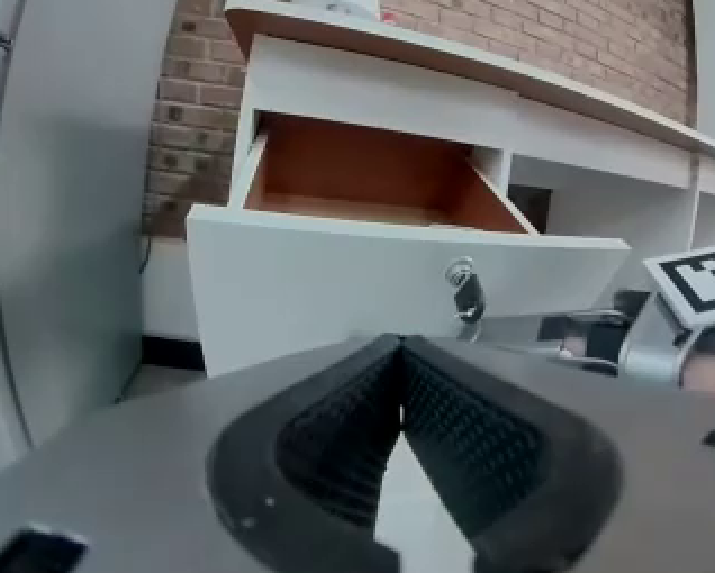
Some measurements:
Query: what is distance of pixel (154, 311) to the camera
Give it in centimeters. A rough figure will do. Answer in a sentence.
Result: Pixel (154, 311) lies at roughly 87cm from the camera.
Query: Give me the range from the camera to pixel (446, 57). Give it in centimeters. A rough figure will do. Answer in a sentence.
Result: Along the camera's viewing axis, pixel (446, 57) is 27cm out.
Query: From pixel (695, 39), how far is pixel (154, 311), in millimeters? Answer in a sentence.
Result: Measured point to point, pixel (695, 39) and pixel (154, 311) are 2507mm apart.
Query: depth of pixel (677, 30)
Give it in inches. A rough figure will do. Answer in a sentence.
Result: The estimated depth of pixel (677, 30) from the camera is 34in.
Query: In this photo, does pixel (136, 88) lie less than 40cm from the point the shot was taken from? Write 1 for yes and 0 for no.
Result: 0
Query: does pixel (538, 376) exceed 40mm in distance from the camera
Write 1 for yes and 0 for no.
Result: 1
